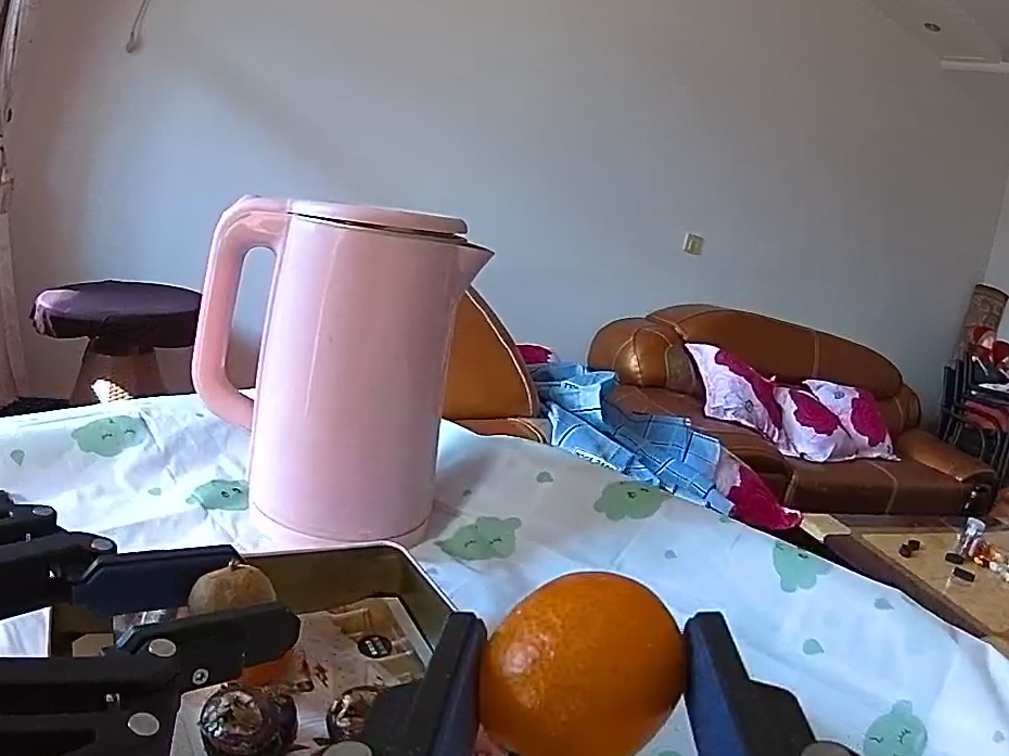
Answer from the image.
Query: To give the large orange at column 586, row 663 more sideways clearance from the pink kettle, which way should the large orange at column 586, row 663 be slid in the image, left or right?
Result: Right
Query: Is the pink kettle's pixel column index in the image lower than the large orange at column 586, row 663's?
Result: Yes
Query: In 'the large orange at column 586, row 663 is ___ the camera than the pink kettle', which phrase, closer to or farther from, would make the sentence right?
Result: Closer to
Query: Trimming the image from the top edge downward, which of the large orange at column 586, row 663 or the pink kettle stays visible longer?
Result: The large orange
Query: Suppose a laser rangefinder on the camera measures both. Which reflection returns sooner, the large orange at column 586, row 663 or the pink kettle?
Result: The large orange
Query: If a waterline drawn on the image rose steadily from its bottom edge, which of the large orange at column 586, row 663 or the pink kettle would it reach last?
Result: The pink kettle
